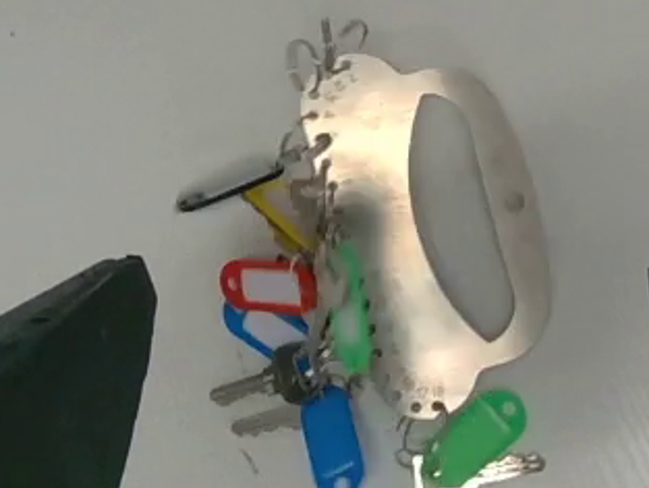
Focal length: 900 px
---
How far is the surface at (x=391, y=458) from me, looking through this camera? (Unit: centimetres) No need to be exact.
~38 centimeters
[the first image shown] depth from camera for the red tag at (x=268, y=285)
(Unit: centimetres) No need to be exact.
~40 centimeters
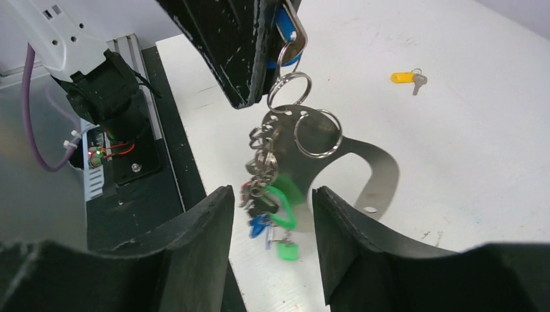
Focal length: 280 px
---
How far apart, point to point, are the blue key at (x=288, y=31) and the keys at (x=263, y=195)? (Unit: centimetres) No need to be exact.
~10 centimeters
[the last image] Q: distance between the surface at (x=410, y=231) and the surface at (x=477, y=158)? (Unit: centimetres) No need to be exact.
~16 centimeters
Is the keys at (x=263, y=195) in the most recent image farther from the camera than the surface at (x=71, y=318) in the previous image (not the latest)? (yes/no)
Yes
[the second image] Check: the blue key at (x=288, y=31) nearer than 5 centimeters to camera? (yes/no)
No
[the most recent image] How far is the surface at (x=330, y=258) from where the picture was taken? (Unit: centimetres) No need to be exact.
~10 centimeters
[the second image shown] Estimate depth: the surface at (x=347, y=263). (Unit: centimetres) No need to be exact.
~8 centimeters
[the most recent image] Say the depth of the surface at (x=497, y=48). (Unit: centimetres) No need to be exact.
~53 centimeters
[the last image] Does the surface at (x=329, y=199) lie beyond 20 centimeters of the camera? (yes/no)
No
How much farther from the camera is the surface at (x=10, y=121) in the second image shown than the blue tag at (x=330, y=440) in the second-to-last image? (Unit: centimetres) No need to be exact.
14 centimeters
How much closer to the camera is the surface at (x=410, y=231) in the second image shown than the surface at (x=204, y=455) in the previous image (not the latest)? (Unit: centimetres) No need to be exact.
5 centimeters
